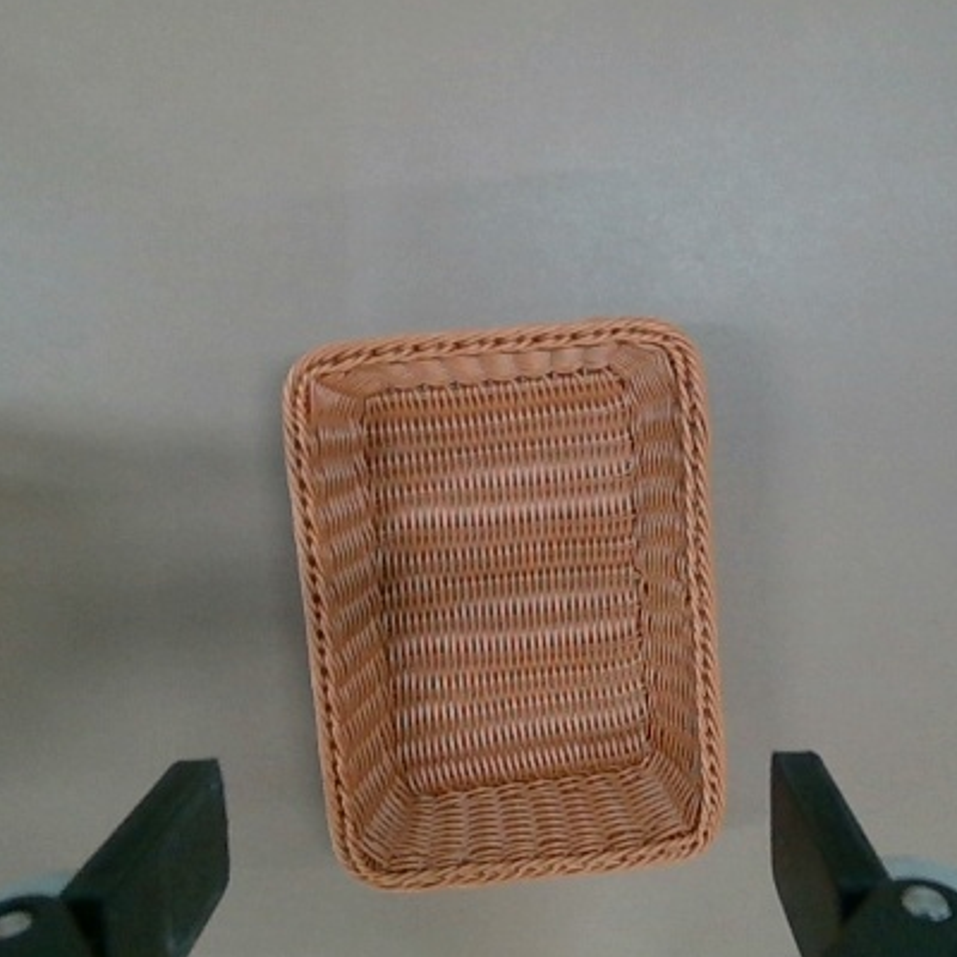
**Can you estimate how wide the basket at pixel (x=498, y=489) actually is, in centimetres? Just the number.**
24.0

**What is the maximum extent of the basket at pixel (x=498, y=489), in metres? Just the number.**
0.338

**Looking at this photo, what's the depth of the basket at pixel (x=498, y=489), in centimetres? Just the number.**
60.0

